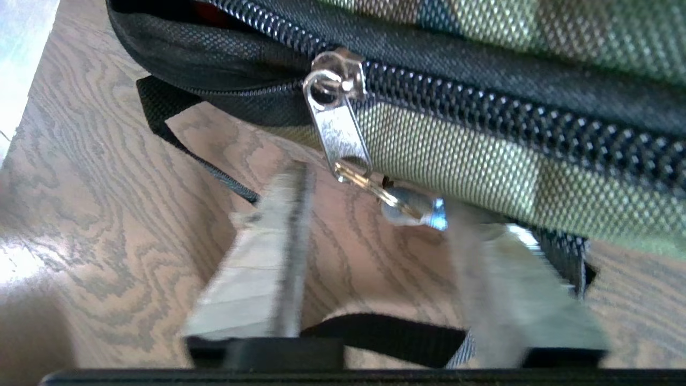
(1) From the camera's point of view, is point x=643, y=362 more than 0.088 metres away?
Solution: Yep
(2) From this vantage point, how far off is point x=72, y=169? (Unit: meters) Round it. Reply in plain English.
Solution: Looking through the camera, point x=72, y=169 is about 0.40 metres away.
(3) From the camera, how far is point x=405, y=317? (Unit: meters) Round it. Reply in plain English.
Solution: Point x=405, y=317 has a depth from the camera of 0.21 metres.
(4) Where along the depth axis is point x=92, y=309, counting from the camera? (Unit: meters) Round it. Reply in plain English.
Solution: The camera is separated from point x=92, y=309 by 0.35 metres.
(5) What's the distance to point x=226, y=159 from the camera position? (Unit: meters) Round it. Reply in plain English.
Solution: Point x=226, y=159 is at a depth of 0.29 metres.
